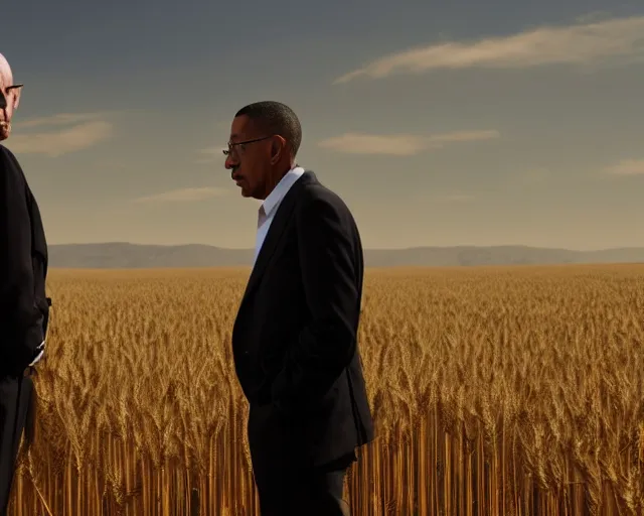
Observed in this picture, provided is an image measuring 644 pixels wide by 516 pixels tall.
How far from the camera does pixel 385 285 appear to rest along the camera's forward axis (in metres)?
27.5

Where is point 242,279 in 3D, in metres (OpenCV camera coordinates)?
(-4.37, 1.18, 41.09)

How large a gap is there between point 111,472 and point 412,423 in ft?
4.51

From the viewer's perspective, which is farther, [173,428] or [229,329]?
[229,329]

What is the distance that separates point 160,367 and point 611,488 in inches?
113

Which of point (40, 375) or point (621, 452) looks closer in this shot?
point (621, 452)

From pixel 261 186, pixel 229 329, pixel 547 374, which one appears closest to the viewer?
pixel 261 186

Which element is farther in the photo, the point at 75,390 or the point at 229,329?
the point at 229,329

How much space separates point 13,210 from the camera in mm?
2035

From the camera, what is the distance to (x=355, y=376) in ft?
6.86

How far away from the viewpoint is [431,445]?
11.7ft

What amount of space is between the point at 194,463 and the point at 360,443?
127 centimetres

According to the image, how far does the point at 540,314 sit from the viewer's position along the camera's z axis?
33.6 feet

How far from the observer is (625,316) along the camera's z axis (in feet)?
29.5

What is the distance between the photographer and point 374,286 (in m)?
25.8

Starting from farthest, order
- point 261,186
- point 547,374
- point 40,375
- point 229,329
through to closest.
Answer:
point 229,329 → point 547,374 → point 40,375 → point 261,186

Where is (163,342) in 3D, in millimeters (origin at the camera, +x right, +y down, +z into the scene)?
(-1426, 756, 6762)

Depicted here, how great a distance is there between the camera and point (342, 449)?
2008 millimetres

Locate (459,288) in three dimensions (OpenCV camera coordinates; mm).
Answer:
(3929, 878, 21500)

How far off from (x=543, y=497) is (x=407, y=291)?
17.2 metres

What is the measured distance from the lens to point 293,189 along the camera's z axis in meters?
2.04

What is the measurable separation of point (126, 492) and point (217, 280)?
3581 cm

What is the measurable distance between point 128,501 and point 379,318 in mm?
6749
